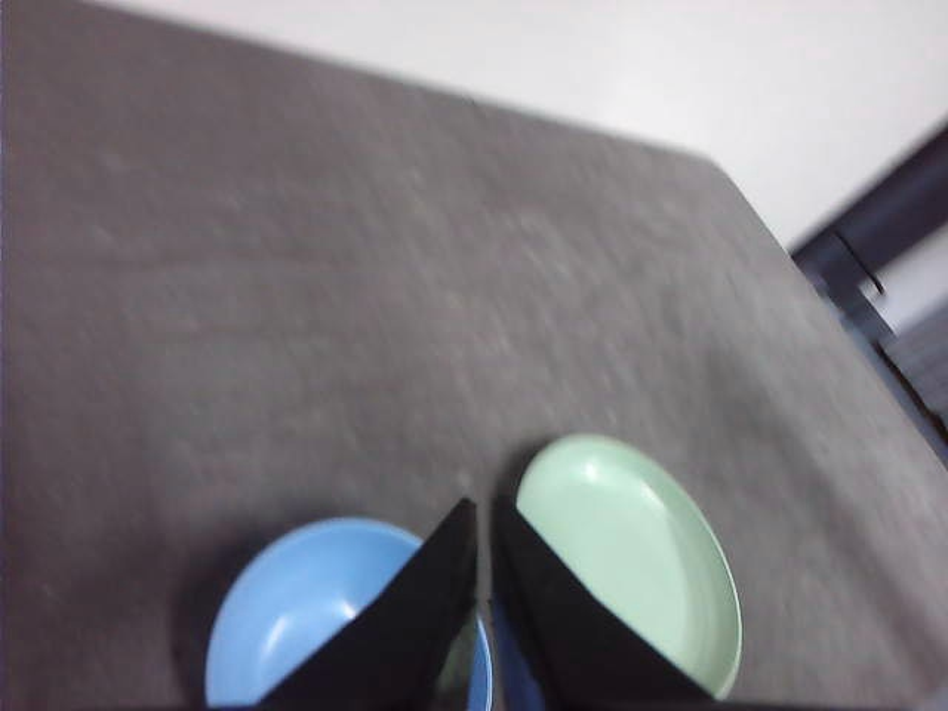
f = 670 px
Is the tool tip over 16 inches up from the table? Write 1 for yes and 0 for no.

0

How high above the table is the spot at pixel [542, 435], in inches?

0.0 inches

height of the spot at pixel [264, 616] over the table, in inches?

0.6 inches

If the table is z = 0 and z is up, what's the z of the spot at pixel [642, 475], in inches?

0.7 inches

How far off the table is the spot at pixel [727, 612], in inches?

0.9 inches

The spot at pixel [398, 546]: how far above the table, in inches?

1.7 inches

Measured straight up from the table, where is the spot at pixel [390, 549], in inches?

1.5 inches

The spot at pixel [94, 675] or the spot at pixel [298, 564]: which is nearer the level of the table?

the spot at pixel [94, 675]

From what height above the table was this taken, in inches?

14.2 inches

